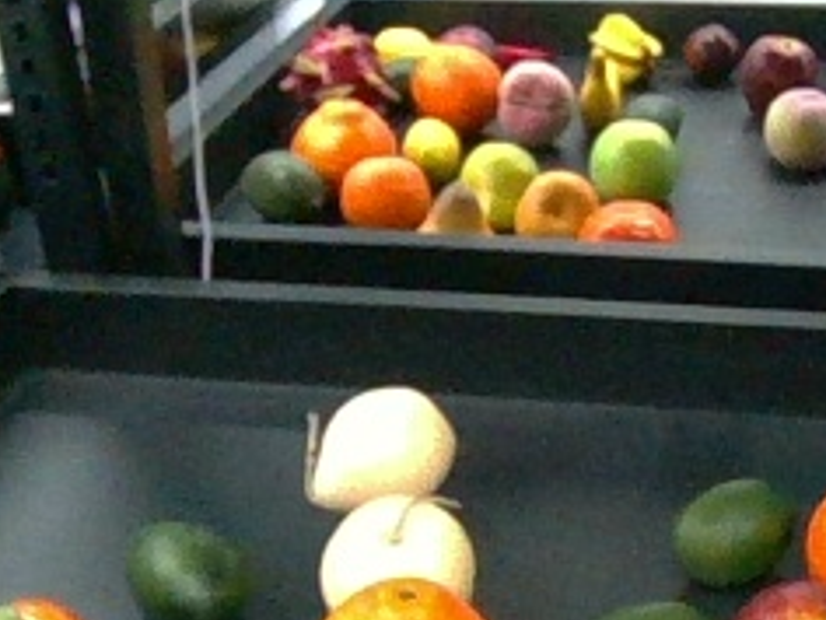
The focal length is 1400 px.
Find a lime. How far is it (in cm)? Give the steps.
Pixel: (733, 530)
Opposite edges: (691, 576), (775, 492)
Span in pixels = sqrt((775 - 691)**2 + (576 - 492)**2) = 119 px
Actual span ~ 7.2 cm
Distance from the camera = focal length * actual span / span in pixels = 1400 * 7.2 / 119 = 84.7 cm
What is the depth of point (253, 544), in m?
0.872
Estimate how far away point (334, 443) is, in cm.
87.0
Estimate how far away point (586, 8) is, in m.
1.721
